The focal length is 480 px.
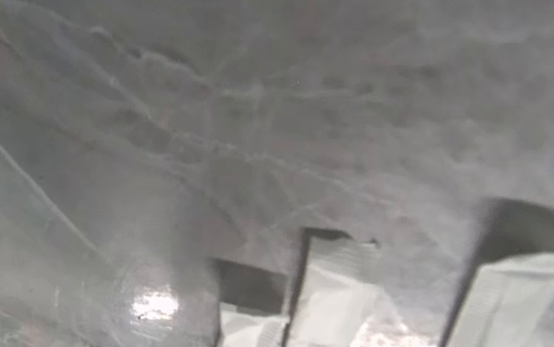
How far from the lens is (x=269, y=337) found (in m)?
0.12

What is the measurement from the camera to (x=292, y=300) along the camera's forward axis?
112mm

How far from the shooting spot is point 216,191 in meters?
0.10

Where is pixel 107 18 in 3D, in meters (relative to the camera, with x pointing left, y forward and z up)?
(0.033, 0.094, 0.028)

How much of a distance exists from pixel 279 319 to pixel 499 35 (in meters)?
0.06

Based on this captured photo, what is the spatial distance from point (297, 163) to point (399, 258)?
0.03 metres

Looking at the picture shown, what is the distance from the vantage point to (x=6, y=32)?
0.307 ft

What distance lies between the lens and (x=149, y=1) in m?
0.09

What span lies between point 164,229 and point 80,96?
0.03 meters

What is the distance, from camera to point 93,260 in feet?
0.36

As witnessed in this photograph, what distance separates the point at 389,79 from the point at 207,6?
0.04 meters

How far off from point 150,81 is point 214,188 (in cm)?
2.5

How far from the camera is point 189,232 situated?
0.351 ft

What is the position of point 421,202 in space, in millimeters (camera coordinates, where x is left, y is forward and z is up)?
(-26, 105, -6)

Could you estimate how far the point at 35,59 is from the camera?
0.10 meters

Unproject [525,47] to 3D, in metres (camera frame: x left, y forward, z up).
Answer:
(-0.038, 0.097, 0.018)

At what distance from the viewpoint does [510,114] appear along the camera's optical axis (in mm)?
101
